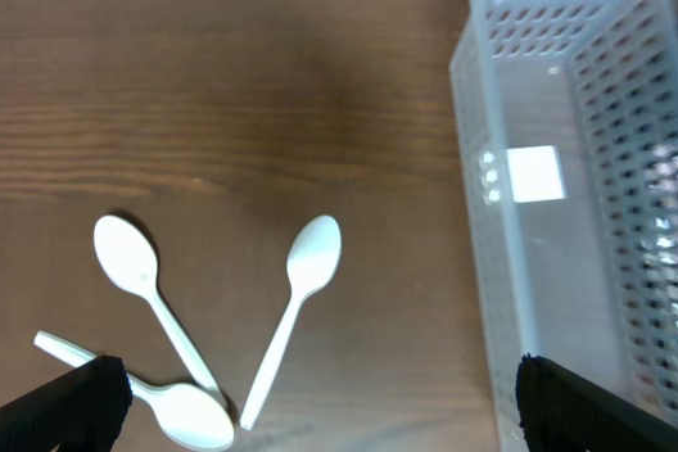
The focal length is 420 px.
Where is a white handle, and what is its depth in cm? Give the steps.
Position in the image: (270, 365)
Endpoints: (244, 429), (296, 298)
Span in the image = √((296 - 244)² + (429 - 298)²) = 141 px
True span ≈ 10.3 cm
Depth = focal length · true span / span in the image = 420 · 10.3 / 141 = 30.7 cm
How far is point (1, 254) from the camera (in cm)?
32.4
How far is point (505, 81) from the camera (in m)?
0.352
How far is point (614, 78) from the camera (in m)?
0.308
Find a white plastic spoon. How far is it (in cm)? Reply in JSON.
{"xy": [312, 258], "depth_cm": 32.4}
